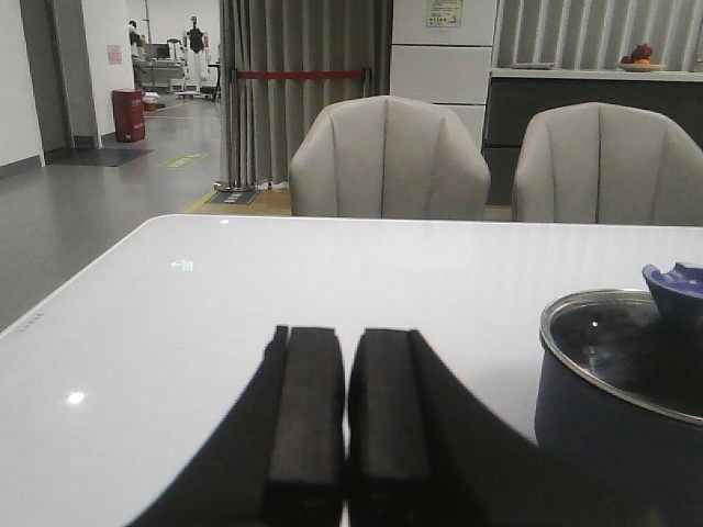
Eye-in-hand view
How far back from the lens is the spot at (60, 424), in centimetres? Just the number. 40.4
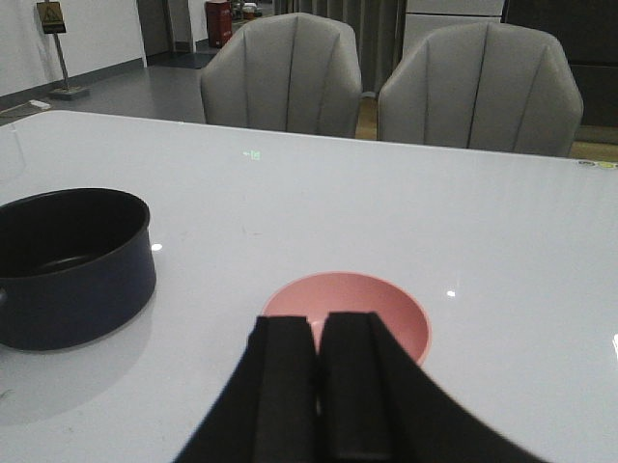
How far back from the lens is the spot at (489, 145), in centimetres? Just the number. 124.0
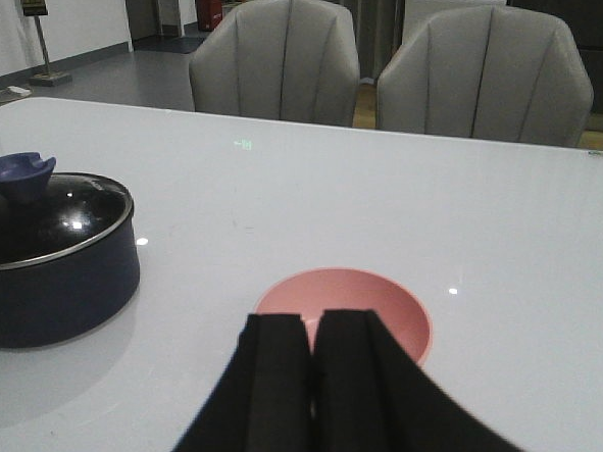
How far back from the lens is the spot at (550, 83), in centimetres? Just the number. 113.0
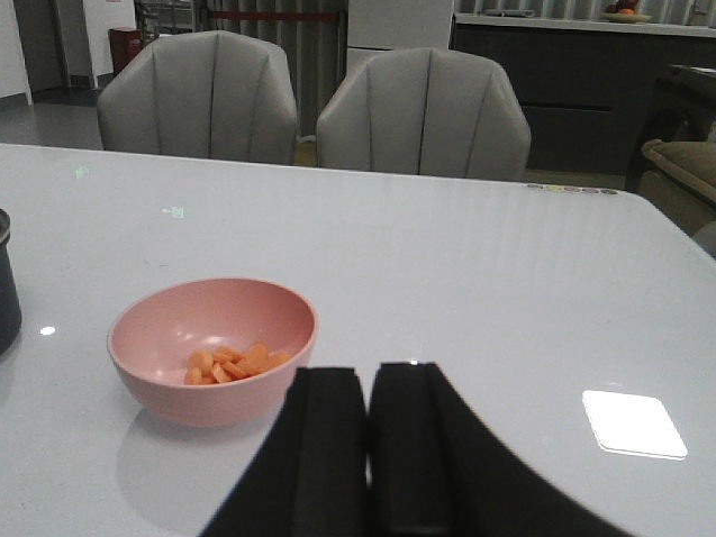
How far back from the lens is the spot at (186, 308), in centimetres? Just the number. 41.5
